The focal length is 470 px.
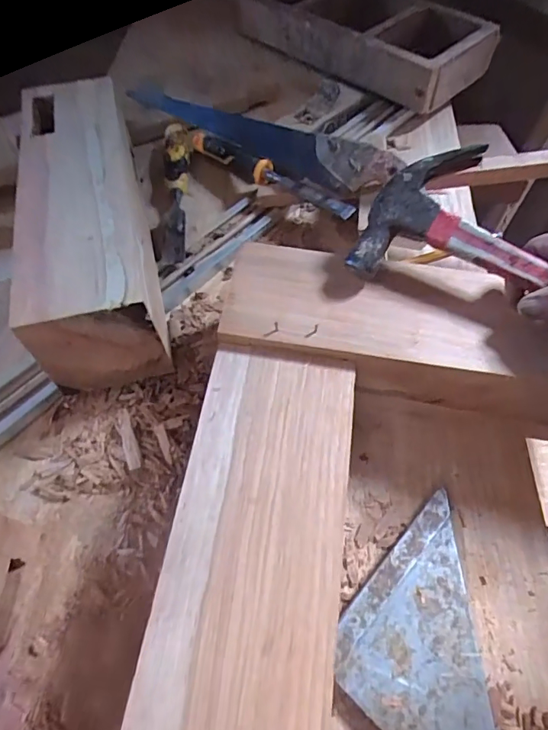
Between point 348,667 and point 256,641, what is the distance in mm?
100

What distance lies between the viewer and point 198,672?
26.7 cm

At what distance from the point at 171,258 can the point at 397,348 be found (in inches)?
10.68

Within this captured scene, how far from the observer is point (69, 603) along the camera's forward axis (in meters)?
0.36

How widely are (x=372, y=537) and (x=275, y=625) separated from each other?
135mm

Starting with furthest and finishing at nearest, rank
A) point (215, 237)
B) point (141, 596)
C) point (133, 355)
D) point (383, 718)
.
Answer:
point (215, 237) > point (133, 355) > point (141, 596) > point (383, 718)

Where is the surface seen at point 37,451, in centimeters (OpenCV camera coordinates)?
(-21.1, 7.8, 41.8)

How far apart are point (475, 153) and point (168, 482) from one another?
371 millimetres

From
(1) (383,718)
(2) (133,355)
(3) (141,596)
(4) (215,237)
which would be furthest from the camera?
(4) (215,237)

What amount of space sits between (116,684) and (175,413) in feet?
0.68

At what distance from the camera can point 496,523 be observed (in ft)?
1.30

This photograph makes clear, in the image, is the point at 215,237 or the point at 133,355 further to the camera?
the point at 215,237

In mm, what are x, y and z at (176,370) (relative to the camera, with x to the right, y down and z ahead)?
(-93, 5, 449)

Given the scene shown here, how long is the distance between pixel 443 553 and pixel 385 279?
0.23m

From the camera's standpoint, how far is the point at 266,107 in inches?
27.55

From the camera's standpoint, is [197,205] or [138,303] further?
[197,205]

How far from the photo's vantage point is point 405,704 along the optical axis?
323 mm

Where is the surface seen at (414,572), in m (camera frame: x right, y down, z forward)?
(0.109, 0.161, 0.365)

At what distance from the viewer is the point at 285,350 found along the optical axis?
374mm

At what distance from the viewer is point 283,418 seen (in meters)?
0.35

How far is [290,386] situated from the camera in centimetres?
36.3

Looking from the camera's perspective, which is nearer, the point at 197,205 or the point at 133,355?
the point at 133,355

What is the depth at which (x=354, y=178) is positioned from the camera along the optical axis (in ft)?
1.64
